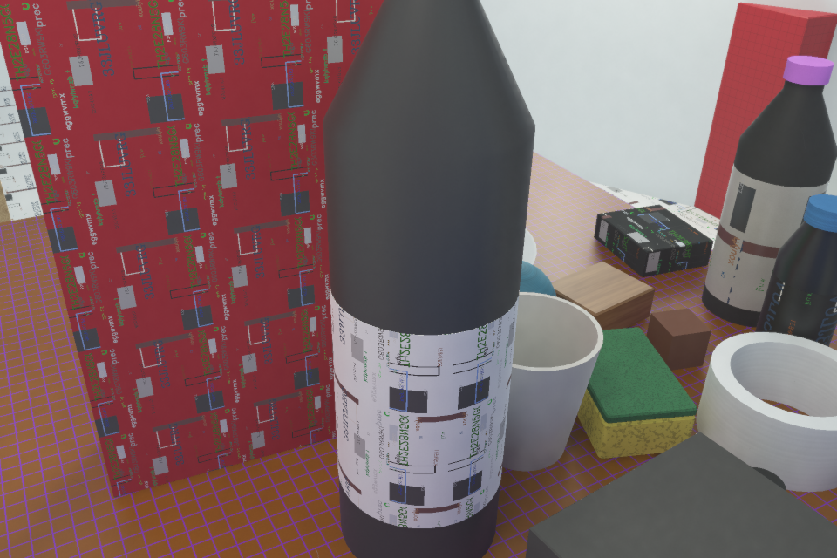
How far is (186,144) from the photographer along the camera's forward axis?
0.366m

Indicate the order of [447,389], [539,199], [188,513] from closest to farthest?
[447,389]
[188,513]
[539,199]

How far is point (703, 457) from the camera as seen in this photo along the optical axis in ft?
1.377

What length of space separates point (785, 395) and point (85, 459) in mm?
460

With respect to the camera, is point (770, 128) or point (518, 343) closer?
point (518, 343)

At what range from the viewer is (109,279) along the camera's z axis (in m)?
0.382

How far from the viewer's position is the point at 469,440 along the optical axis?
0.359 meters

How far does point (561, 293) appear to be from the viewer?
0.598 m

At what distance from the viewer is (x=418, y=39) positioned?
28.1cm

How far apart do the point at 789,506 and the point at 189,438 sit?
326 mm

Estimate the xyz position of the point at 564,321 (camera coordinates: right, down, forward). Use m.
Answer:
(0.091, 0.026, 0.482)

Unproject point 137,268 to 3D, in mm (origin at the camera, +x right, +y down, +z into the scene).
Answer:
(-140, -5, 385)

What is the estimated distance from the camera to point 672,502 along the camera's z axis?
391 millimetres

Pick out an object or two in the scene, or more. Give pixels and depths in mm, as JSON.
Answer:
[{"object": "bottle", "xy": [806, 277], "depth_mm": 502}]

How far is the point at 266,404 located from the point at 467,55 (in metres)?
0.258

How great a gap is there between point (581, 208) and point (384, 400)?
1.673 ft

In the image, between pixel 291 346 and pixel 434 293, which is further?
pixel 291 346

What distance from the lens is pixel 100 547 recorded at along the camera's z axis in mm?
415
